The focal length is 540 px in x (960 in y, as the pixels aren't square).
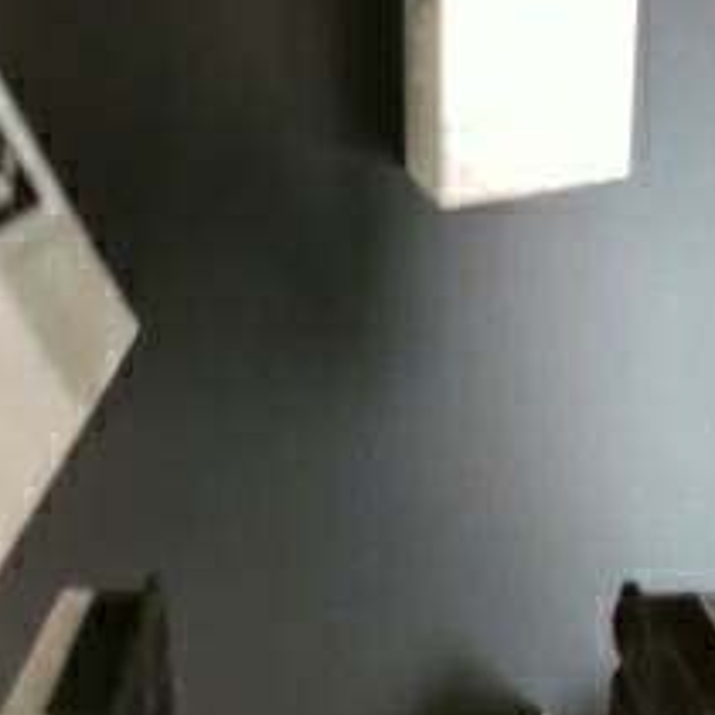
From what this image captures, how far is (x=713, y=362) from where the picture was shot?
12.8 cm

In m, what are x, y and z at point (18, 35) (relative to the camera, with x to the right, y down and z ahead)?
(-0.065, -0.035, 0.102)

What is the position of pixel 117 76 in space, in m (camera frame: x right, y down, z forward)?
(-0.047, -0.031, 0.105)

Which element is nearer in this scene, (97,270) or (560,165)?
(560,165)

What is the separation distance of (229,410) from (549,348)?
73 millimetres

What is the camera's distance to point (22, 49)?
0.103 meters

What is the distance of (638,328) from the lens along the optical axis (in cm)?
12.5

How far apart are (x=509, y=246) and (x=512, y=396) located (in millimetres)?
20

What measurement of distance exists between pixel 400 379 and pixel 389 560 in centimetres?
2.6

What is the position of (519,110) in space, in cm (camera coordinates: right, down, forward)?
(2.5, -2.1, 8.3)

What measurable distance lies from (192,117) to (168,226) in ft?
0.045

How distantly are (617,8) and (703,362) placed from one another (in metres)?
0.070

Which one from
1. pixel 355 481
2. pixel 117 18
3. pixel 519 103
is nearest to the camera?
pixel 519 103

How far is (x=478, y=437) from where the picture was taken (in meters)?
0.126

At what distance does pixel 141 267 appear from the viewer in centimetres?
11.2

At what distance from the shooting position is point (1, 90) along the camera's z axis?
0.103 m

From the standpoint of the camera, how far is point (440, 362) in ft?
0.399

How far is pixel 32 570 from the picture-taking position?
4.75 inches

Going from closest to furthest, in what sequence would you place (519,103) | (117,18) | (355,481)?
(519,103) < (117,18) < (355,481)

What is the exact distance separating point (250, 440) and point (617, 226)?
8.6 centimetres

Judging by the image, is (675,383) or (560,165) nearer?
(560,165)

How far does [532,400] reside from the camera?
4.93 inches
